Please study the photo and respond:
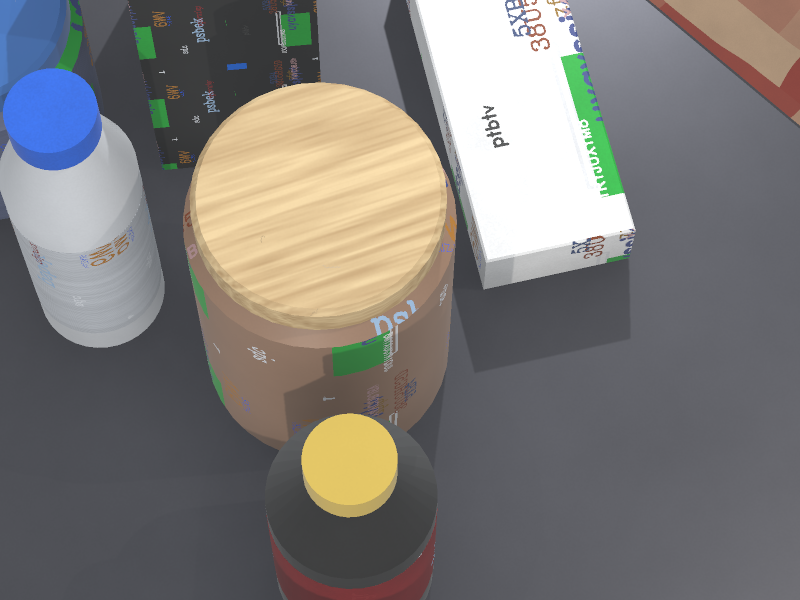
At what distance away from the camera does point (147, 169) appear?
3.022 ft

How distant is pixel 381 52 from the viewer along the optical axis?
3.085 ft

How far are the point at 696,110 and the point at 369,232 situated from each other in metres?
0.22

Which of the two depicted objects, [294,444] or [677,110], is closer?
[294,444]

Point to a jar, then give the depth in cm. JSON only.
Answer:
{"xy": [321, 260], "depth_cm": 75.6}

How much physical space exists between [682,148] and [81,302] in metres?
0.24

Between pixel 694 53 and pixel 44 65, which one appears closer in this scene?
pixel 44 65

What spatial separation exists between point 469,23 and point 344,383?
0.18m

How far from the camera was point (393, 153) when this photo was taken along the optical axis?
0.77 metres

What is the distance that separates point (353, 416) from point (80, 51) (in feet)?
0.62

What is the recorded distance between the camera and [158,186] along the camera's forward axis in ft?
3.01

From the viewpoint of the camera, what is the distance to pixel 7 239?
0.91 m

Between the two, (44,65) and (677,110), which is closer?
(44,65)

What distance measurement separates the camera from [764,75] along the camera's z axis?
64.30 inches

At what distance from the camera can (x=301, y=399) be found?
813 mm

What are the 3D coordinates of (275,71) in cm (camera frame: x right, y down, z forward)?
(-4.4, -8.1, 85.5)

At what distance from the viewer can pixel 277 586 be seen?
2.820ft

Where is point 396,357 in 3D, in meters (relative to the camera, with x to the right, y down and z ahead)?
(-0.001, 0.019, 0.796)
